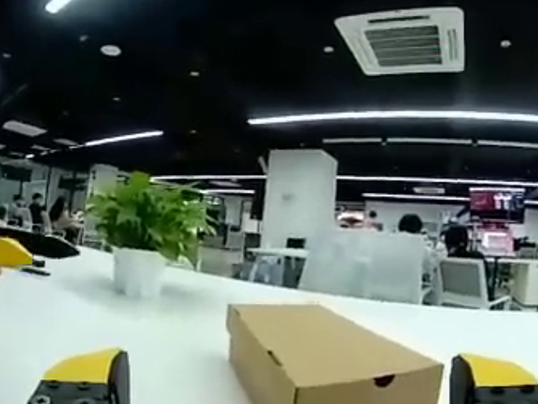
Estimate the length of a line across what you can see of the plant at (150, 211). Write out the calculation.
True span: about 17.2 cm
Edge pixels: (142, 249), (157, 184)
Span in pixels = sqrt((157 - 142)^2 + (249 - 184)^2) = 67 px
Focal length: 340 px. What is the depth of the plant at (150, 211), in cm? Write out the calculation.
Depth = focal length * true span / span in pixels = 340 * 17.2 / 67 = 87.3 cm
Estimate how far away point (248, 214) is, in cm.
547.3
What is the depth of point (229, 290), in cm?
110.4
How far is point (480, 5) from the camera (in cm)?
189.1
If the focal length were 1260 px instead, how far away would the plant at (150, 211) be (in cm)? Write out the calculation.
Depth = focal length * true span / span in pixels = 1260 * 17.2 / 67 = 323.5 cm
